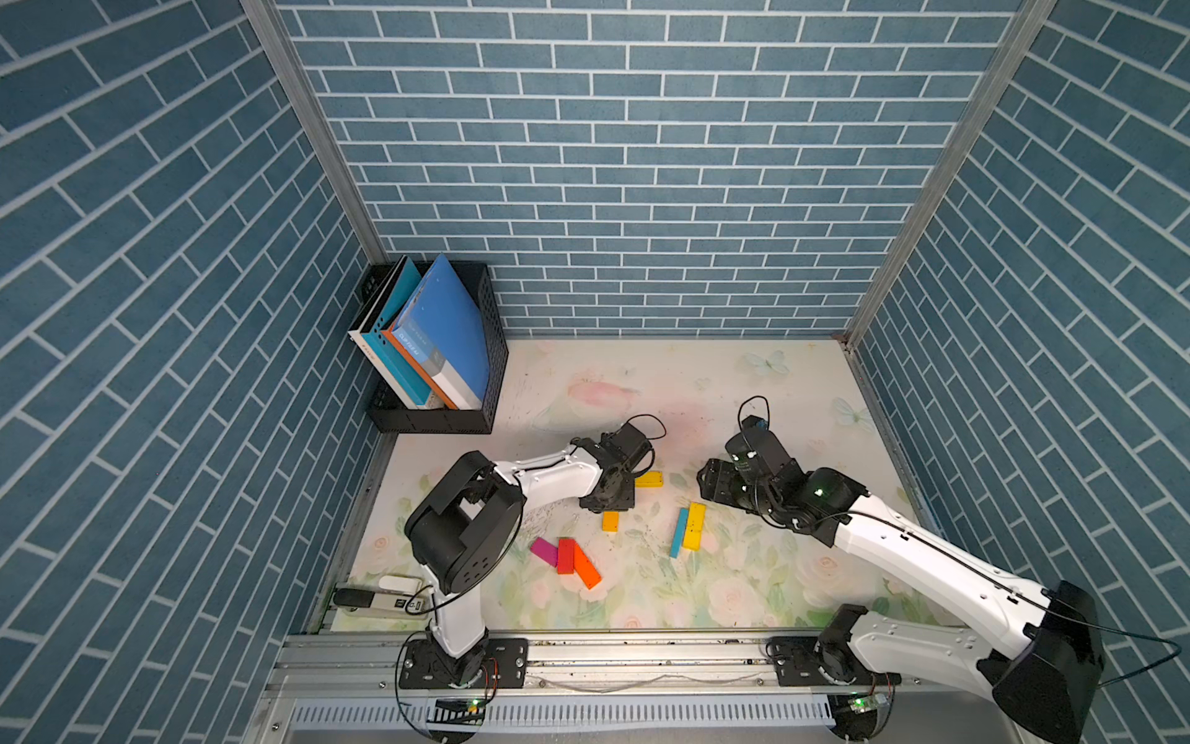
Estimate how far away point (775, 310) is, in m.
1.21
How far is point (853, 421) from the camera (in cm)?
107.9
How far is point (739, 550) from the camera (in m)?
0.88
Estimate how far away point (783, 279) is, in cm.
113.0
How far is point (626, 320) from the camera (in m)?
1.23
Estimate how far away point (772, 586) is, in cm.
84.1
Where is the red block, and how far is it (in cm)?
(566, 558), 84.3 cm
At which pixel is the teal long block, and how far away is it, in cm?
(681, 524), 88.2 cm
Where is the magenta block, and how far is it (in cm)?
(540, 548), 87.2 cm
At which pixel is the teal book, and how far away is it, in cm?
(368, 331), 81.4 cm
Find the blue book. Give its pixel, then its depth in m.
(444, 318), 0.979 m
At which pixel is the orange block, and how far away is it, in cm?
(585, 569), 85.1 cm
